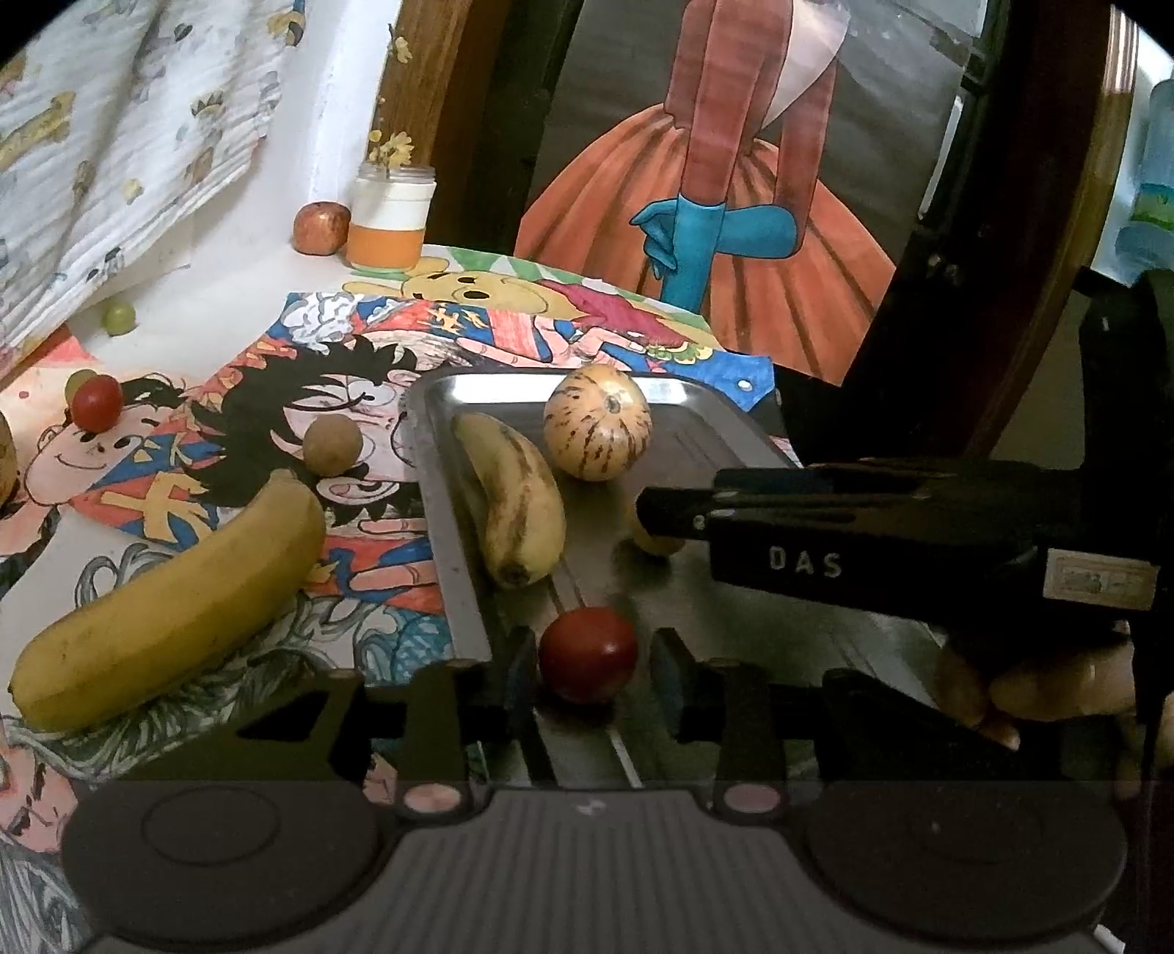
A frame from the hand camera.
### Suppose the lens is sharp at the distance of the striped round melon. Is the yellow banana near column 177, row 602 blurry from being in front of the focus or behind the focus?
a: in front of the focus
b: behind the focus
a

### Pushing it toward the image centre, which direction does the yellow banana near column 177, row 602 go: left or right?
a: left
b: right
b

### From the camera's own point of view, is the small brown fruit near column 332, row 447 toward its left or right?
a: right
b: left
b

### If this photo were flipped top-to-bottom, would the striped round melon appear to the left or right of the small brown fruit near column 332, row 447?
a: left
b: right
b

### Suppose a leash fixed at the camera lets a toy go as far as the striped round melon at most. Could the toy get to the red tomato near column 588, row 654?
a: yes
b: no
a

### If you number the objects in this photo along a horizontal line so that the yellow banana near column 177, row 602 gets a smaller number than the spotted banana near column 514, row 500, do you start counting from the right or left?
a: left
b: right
a

